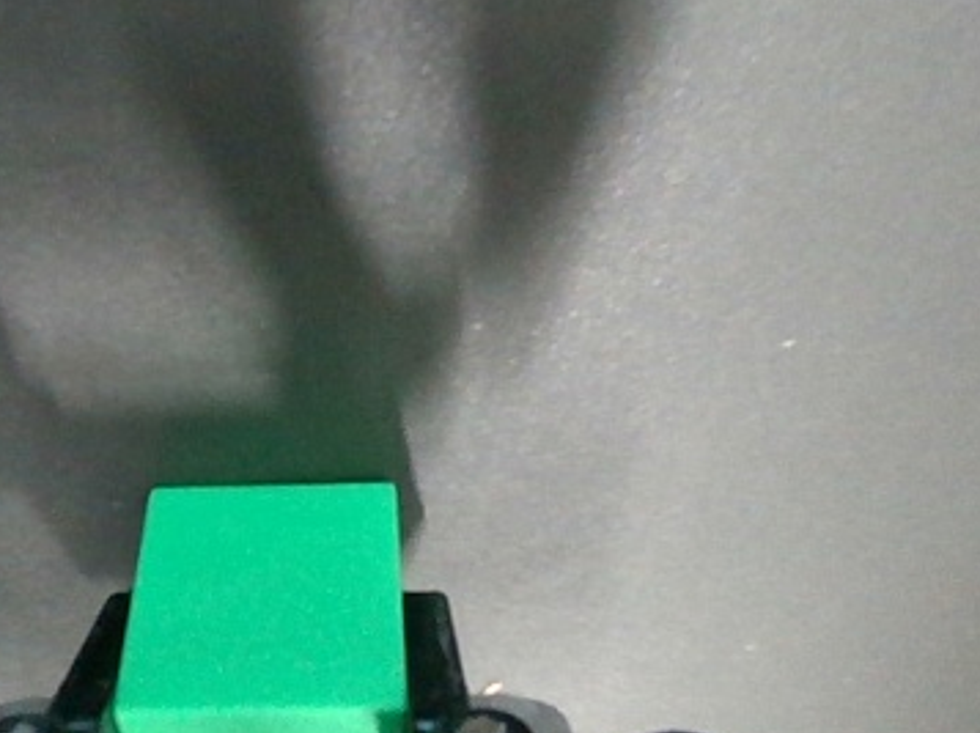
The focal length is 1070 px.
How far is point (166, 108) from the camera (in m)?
0.111
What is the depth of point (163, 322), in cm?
13.0
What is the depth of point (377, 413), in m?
0.142
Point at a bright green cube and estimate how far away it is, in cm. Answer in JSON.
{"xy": [262, 682], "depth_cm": 12.4}
